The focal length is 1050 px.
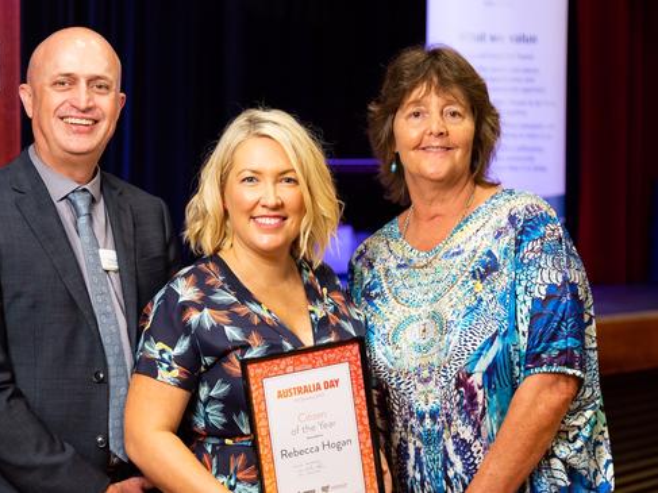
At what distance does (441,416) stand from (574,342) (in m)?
0.30

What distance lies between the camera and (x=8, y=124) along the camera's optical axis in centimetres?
342

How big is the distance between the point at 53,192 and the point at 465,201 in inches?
33.6

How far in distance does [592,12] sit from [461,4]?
1352mm

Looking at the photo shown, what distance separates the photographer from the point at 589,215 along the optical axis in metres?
6.31

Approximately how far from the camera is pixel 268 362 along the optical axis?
5.96ft

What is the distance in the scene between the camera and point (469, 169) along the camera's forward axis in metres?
2.29

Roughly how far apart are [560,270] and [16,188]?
3.45 ft

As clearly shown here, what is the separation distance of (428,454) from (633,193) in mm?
4740

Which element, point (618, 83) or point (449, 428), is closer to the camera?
point (449, 428)

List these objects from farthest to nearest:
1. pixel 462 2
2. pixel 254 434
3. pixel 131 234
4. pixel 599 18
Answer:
pixel 599 18, pixel 462 2, pixel 131 234, pixel 254 434

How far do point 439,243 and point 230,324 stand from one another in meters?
0.54

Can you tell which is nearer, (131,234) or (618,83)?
(131,234)

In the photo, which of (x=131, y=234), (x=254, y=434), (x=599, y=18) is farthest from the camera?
(x=599, y=18)

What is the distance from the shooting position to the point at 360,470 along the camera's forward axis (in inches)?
75.8

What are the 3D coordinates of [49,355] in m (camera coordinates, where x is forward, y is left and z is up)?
(1.94, 0.52, -0.20)

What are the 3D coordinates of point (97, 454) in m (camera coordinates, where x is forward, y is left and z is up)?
(2.00, 0.44, -0.40)

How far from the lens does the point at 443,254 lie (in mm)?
2189

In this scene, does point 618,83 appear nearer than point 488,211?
No

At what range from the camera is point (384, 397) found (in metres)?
2.23

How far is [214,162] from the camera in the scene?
2012mm

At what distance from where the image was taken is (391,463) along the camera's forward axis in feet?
7.35

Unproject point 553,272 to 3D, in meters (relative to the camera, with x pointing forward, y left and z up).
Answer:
(2.05, -0.43, -0.05)
